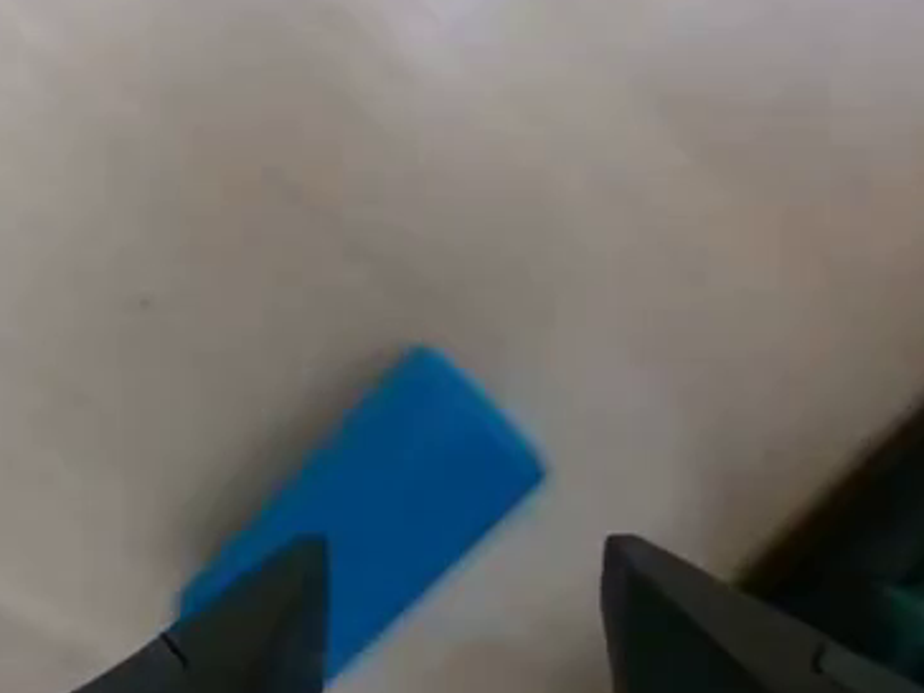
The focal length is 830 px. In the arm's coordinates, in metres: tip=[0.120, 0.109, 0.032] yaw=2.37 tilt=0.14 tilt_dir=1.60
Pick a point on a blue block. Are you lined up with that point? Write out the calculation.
Blue block: at (364, 511)
Where the gripper would land: (446, 481)
Error right in the picture ~ -0.013 m
Error up in the picture ~ -0.005 m
Picture right, in the arm's axes = (cos(yaw), sin(yaw)) = (cos(2.37), sin(2.37)) = (-0.717, 0.697)
Picture up, in the arm's axes = (-sin(yaw), cos(yaw)) = (-0.697, -0.717)
Move = error right * picture right + error up * picture up = -0.013 * (-0.717, 0.697) + (-0.005) * (-0.697, -0.717) = (0.013, -0.005) m
Target = tip + move = (0.120, 0.109) + (0.013, -0.005) = (0.133, 0.104) m
Length of the move = sqrt(0.013**2 + (-0.005)**2) = 0.014 m
Lined up (within 0.02 m)? 0.014 < 0.02, so yes
